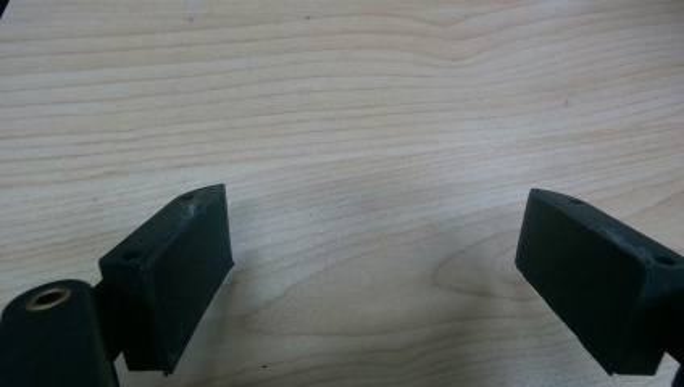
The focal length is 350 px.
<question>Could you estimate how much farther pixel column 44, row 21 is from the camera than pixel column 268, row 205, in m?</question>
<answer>0.042 meters</answer>
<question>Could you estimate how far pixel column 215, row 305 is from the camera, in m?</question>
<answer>0.101 meters</answer>
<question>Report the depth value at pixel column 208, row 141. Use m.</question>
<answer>0.130 meters</answer>
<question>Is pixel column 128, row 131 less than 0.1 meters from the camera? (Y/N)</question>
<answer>N</answer>
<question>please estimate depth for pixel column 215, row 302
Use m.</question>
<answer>0.101 meters</answer>
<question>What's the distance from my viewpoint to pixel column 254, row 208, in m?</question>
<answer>0.116 meters</answer>
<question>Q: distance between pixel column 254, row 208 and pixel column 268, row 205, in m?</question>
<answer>0.005 meters</answer>
